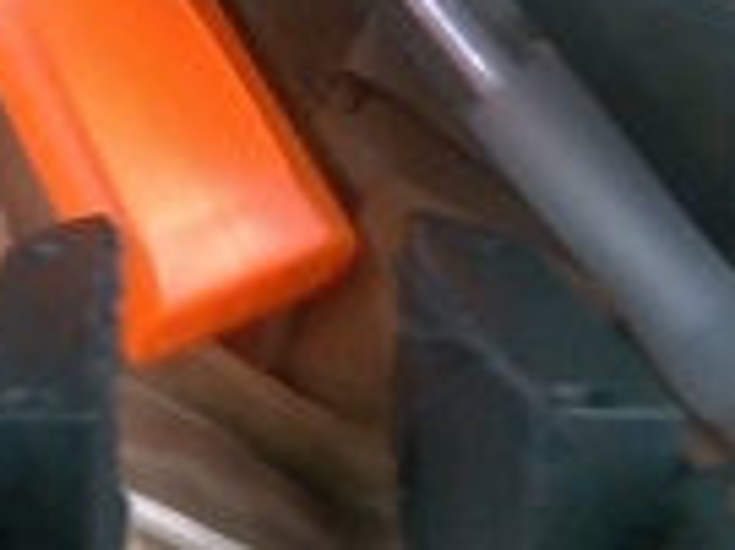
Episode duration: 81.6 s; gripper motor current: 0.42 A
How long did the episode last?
The episode lasted 81.6 s.
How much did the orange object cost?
I can't tell its price from the photo.
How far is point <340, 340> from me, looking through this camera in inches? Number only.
4.9
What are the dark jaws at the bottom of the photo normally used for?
gripping and picking up objects
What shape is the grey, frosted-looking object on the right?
It is long and rounded like a tube, with a narrower part at its upper end.
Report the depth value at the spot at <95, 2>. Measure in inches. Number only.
4.4
